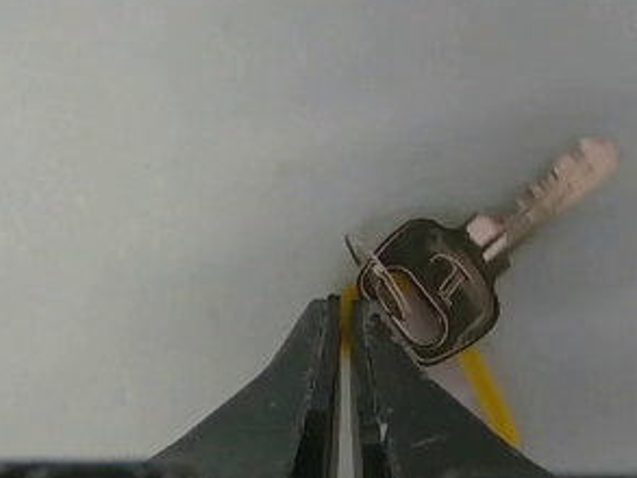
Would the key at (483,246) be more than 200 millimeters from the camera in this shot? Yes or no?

No

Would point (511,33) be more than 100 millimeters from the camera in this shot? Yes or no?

Yes

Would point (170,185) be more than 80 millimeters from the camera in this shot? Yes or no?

Yes

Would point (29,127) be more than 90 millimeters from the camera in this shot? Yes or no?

Yes

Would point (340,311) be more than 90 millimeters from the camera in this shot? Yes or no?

Yes

